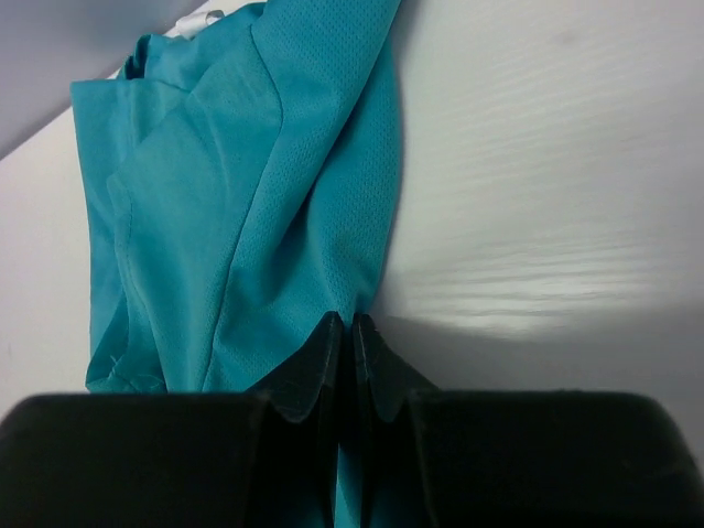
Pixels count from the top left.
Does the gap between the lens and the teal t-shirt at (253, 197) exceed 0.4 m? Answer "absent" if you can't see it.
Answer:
no
